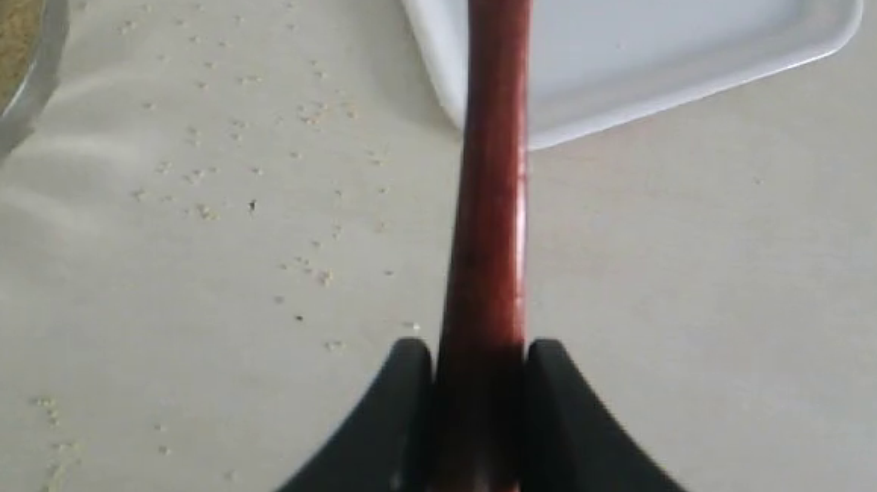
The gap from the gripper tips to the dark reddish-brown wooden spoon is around 2.2 centimeters.
